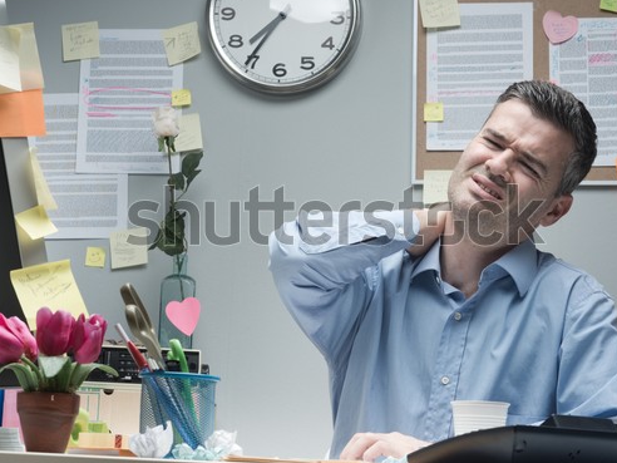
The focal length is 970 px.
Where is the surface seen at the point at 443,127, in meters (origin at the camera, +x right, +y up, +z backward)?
(0.38, 0.29, -2.70)

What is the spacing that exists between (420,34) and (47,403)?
194 cm

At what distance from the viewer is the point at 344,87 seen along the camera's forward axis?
9.08 ft

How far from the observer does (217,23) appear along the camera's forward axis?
9.23 feet

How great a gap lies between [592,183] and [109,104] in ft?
4.60

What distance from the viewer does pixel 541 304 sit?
1675 mm

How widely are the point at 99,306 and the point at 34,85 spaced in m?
1.47

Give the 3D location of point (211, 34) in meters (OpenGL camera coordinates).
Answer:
(-0.28, 0.57, -2.80)

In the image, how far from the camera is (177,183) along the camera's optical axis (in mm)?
2712

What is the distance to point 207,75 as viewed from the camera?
282cm

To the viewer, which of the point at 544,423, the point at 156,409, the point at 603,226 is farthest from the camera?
the point at 603,226

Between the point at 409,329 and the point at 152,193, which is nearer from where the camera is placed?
the point at 409,329

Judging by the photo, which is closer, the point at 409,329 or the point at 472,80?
the point at 409,329

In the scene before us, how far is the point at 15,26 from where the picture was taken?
1.36 m

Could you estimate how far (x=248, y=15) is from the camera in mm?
2808

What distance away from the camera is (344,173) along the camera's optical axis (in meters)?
2.75

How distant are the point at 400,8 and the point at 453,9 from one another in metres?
0.15

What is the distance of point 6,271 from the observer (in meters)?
1.28

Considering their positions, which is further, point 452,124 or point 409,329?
point 452,124

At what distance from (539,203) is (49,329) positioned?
40.6 inches

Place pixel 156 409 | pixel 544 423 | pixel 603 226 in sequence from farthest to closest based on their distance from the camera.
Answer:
pixel 603 226
pixel 156 409
pixel 544 423

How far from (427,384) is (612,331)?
33 centimetres

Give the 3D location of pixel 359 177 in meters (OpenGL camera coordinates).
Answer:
(0.14, 0.15, -2.74)
